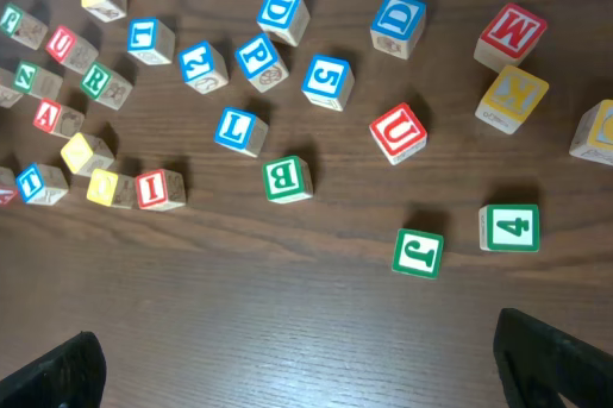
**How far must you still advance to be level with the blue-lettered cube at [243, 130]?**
0.24 meters.

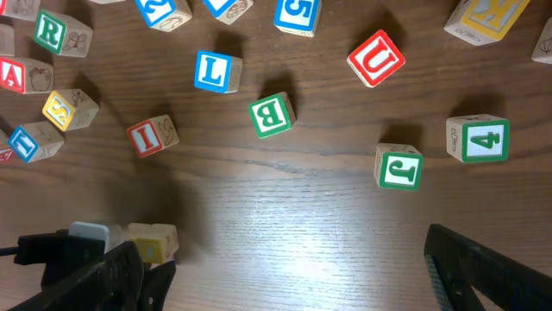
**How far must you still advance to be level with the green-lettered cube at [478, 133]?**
0.12 meters.

